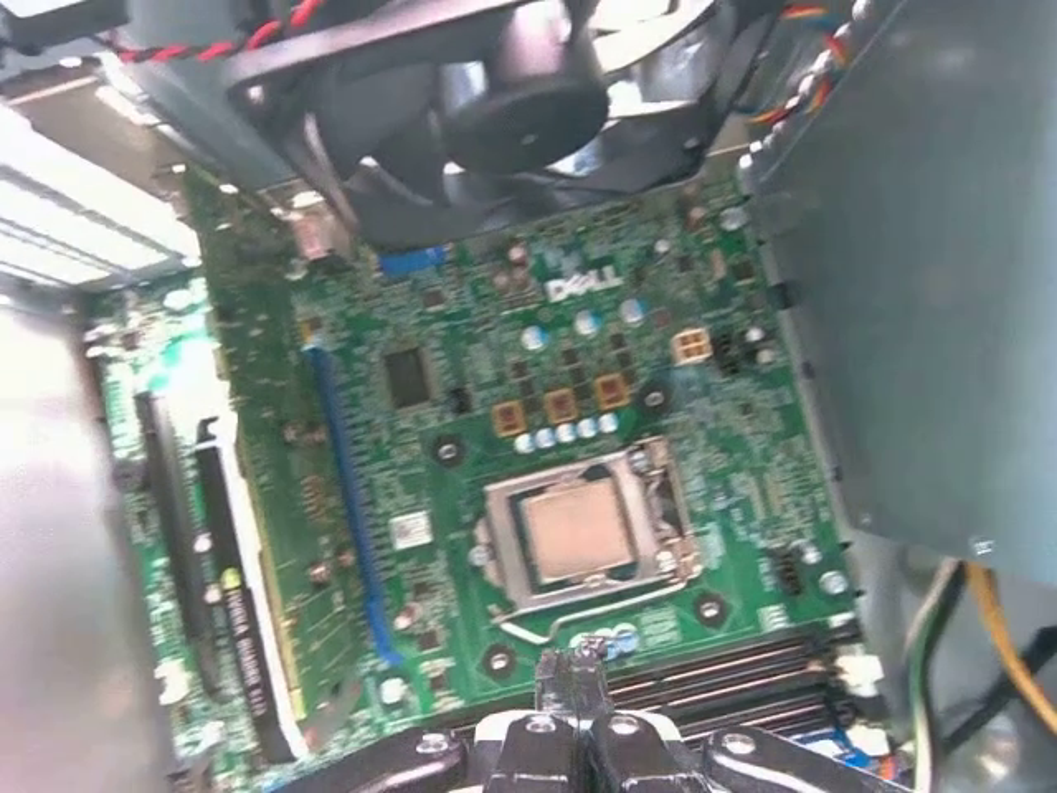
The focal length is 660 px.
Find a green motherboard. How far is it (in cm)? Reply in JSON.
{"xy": [519, 441], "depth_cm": 22.9}
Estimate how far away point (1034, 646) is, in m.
0.23
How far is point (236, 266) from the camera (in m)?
0.18
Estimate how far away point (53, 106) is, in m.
0.14
